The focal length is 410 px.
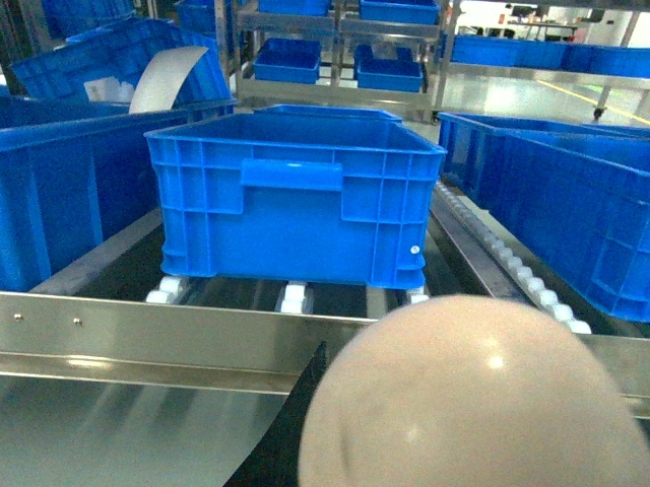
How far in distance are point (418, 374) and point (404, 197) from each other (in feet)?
1.21

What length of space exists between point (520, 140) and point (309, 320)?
0.55 meters

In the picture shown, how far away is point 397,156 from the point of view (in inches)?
16.13

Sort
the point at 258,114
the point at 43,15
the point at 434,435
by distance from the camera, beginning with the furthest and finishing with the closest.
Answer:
the point at 43,15 → the point at 258,114 → the point at 434,435

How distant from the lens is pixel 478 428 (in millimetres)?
66

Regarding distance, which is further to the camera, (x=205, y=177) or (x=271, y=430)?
(x=205, y=177)

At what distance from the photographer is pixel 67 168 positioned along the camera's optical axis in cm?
43.1

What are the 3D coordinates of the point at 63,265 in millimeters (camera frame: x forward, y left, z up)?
(442, 294, -13)

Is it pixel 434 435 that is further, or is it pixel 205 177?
pixel 205 177

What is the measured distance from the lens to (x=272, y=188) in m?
0.43

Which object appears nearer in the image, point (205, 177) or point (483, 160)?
point (205, 177)

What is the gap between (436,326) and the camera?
0.08 m

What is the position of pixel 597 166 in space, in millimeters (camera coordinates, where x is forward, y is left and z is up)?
(490, -321, 105)

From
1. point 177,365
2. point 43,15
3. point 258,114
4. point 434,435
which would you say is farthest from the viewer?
point 43,15

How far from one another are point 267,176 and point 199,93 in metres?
0.65

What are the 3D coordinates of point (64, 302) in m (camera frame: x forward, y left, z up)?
(0.380, 0.251, -0.047)

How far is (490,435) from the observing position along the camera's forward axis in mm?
65

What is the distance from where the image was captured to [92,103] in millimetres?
764

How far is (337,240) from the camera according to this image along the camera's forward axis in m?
0.45

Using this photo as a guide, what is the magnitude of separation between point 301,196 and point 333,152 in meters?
0.06

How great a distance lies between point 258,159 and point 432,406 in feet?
1.23

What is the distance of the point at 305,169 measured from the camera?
404mm

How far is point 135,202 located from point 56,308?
0.796ft
